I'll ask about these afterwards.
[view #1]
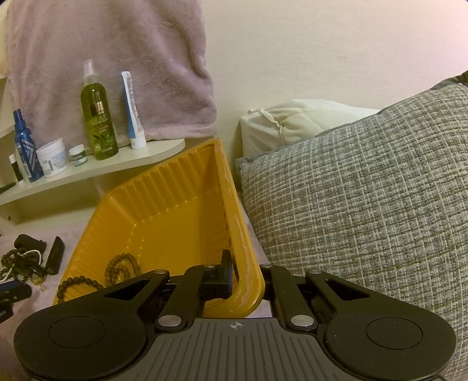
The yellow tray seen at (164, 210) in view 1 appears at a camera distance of 33 centimeters.
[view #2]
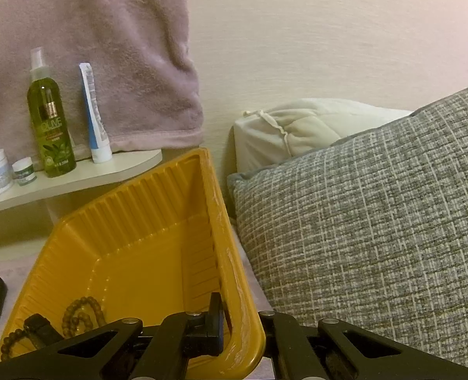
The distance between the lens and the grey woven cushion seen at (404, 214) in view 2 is 19 centimeters.
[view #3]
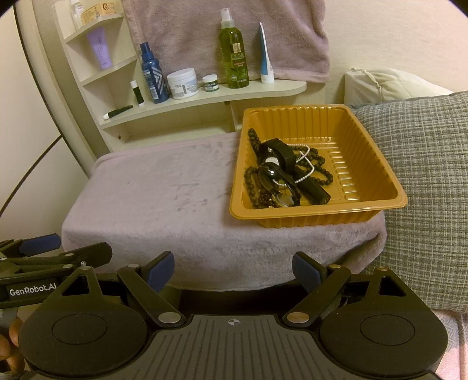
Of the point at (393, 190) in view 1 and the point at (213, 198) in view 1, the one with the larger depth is the point at (213, 198) in view 1.
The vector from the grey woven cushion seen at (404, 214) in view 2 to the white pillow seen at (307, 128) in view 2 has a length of 18 centimeters.
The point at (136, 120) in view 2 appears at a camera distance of 37 centimeters.
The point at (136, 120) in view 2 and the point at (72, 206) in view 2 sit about 15 centimeters from each other.
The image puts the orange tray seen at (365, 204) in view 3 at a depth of 21 centimeters.
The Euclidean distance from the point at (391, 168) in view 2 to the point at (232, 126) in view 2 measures 28 centimeters.
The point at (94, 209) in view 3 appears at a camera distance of 37 centimeters.
